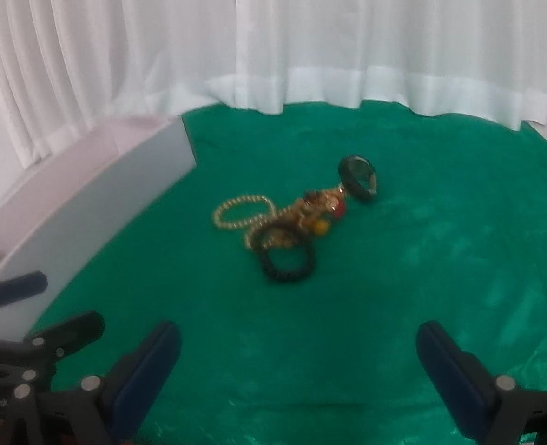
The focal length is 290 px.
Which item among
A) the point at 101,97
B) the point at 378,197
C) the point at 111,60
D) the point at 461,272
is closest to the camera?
the point at 461,272

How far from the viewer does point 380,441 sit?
151 millimetres

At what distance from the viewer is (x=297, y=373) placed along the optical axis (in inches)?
8.22

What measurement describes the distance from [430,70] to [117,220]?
2.095ft

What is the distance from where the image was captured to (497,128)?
0.461 m

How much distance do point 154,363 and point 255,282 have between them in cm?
20.9

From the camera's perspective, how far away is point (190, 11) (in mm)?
546

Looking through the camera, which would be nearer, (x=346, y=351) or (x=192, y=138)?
(x=346, y=351)

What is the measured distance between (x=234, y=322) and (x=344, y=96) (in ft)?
1.752

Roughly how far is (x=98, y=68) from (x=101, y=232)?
0.650 m

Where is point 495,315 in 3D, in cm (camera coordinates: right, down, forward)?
(20.9, 8.7, 19.9)

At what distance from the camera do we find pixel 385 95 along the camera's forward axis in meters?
0.588

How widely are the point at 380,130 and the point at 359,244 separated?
29.5cm

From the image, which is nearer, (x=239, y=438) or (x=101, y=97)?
(x=239, y=438)

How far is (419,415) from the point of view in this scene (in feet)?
0.513

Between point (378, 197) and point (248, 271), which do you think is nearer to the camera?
point (248, 271)

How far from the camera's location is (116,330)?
0.267m

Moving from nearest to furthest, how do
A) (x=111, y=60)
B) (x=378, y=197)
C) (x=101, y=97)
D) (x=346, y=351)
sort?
(x=346, y=351)
(x=378, y=197)
(x=111, y=60)
(x=101, y=97)

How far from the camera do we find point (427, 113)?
0.516 m

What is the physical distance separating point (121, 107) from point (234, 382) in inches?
33.30

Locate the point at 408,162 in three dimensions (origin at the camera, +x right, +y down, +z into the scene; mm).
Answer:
(208, -96, 404)

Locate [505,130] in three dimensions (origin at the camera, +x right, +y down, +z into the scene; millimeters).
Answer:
(505, -215, 452)

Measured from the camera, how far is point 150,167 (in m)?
0.418
